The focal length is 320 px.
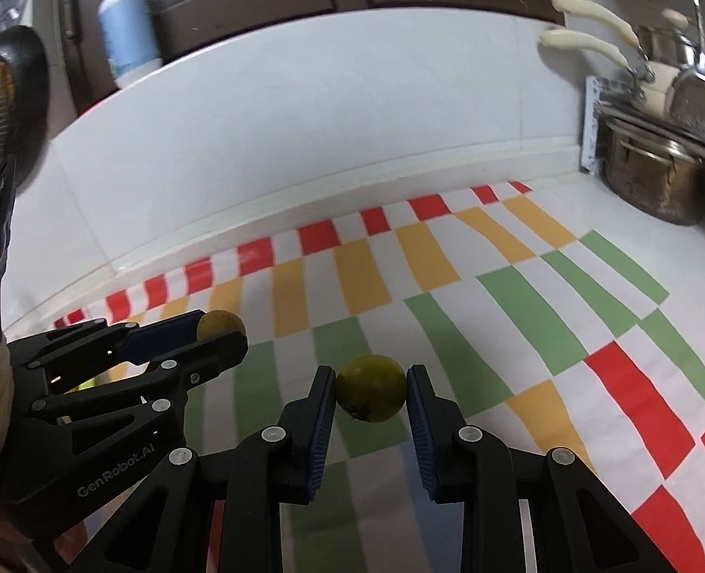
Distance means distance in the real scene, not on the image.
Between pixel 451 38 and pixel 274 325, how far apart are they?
36.6cm

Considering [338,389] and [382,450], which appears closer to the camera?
[338,389]

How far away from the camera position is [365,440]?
172 mm

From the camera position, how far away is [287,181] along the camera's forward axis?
33.9 centimetres

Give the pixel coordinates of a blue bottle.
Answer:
(128, 35)

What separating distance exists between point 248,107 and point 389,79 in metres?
0.154

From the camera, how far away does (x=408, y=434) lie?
169 mm

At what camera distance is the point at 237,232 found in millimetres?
342

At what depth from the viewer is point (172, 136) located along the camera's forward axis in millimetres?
270

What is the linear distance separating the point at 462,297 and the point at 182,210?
0.314m

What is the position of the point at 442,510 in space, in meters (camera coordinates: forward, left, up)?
(0.129, -0.045, -0.116)

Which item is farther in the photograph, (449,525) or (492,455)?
(449,525)

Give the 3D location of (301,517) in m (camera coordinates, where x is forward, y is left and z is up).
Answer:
(0.139, 0.031, -0.128)

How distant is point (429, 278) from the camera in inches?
10.71

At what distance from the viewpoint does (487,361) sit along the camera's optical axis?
19.5 cm

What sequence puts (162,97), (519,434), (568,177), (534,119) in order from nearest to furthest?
(519,434) → (162,97) → (534,119) → (568,177)

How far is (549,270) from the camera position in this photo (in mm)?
246

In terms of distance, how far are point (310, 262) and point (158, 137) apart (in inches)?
8.75

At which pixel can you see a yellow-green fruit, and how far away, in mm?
(371, 387), 110 mm
